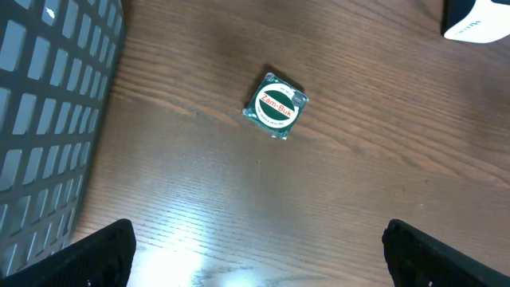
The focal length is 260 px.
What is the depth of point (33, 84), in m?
0.159
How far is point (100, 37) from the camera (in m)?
0.238
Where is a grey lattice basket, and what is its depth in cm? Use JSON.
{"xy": [62, 34], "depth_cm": 17.8}
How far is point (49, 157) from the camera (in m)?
0.202
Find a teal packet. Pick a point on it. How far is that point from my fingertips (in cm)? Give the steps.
Where the fingertips would meet: at (254, 235), depth: about 9.5 cm
Teal packet: at (273, 110), depth: about 32.3 cm
Ahead = object depth - fingertip depth = 32.3 - 9.5 = 22.8 cm
Right of the fingertips: about 2.2 cm
Down from the fingertips: about -7.6 cm
Total distance = sqrt(ahead^2 + right^2 + down^2) = sqrt(22.8^2 + 2.2^2 + (-7.6)^2) = 24.1 cm
